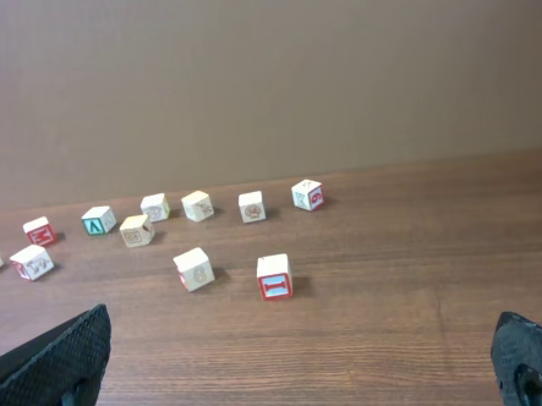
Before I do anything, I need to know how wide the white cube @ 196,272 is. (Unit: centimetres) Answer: roughly 3.1 centimetres
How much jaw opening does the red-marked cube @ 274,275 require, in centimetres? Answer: Maybe 3.0 centimetres.
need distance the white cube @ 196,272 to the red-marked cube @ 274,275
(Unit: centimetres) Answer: 9.2 centimetres or so.
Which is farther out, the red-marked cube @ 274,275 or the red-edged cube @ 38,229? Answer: The red-edged cube is deeper.
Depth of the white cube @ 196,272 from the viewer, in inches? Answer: Around 16.2 inches.
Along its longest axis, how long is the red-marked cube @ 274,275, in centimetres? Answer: My estimate is 4.2 centimetres.
